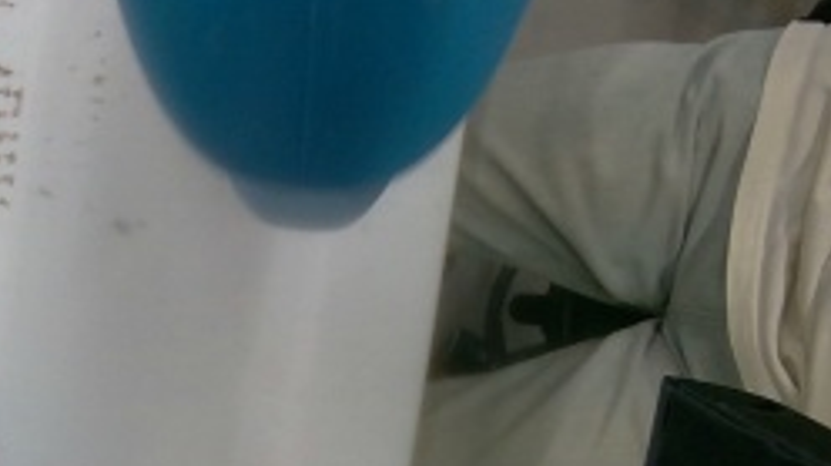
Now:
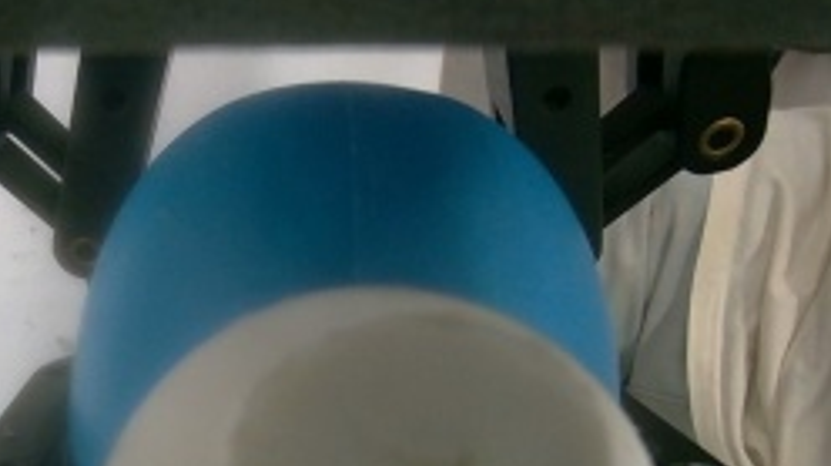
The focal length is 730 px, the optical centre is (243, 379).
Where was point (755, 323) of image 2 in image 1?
[799, 234]
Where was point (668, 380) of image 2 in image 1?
[707, 295]
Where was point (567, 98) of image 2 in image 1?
moved
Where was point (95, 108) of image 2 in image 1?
moved
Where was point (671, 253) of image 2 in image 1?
[717, 166]
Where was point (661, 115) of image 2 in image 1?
moved
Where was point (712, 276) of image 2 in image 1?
[757, 188]
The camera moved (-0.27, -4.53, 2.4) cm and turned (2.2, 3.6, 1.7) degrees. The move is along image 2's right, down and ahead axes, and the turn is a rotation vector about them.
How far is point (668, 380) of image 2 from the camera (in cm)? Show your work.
In image 1: (707, 295)
Lens distortion: small
Without the rotation = (707, 295) rotated by (-2.2, -3.6, -1.7) degrees = (641, 313)
Parallax in y = 313 - 380 = -67 px
Pixels from centre = 313 - 379 = -66 px
Depth = (focal length * move down - pixels from centre * move ahead) / parallax = (730 * (-4.53) - (-66) * 2.4) / (-67) = (-3306.9 - (-158.4)) / (-67) = -3148.5 / (-67) = 47.0 cm
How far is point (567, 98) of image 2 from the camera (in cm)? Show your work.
In image 1: it moved, so can't triangulate
Depth by eye ≈ 8.9 cm
